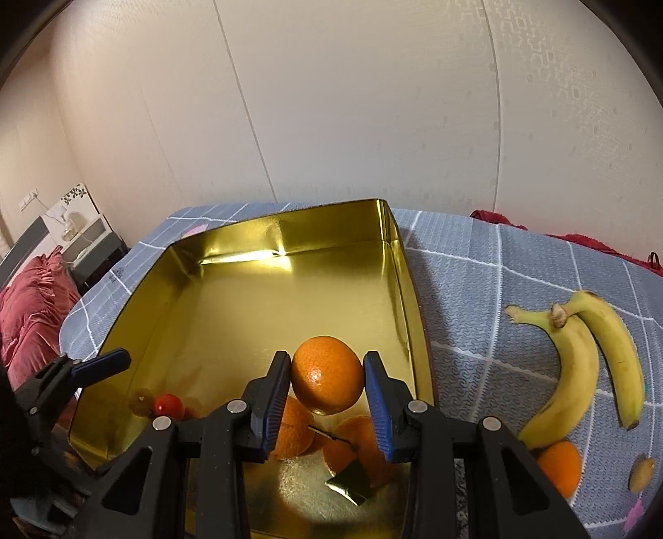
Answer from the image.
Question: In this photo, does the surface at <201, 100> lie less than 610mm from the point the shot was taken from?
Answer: Yes.

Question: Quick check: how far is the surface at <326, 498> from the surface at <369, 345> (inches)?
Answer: Approximately 4.4in.

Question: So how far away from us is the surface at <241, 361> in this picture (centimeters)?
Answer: Approximately 19.6cm.

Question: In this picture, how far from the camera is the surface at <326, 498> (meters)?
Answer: Approximately 0.111m.

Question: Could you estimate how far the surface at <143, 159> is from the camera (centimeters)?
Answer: Approximately 60.7cm.

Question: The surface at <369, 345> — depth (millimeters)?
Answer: Approximately 182mm.

